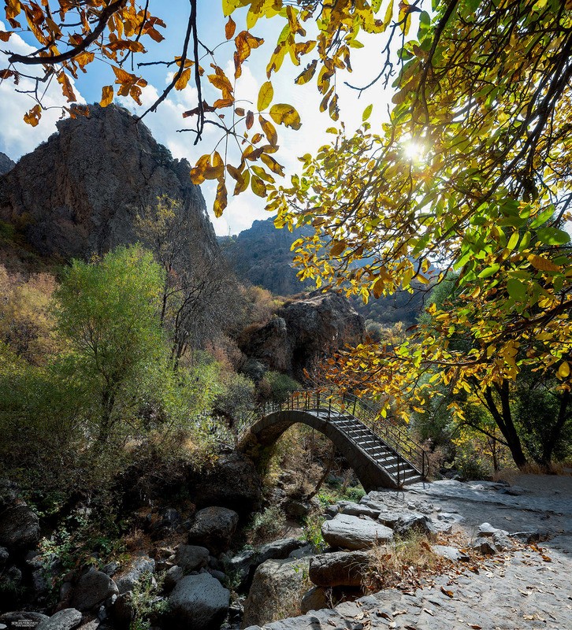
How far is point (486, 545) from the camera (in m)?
3.674
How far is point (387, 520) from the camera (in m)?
5.047
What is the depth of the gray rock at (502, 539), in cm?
393.2
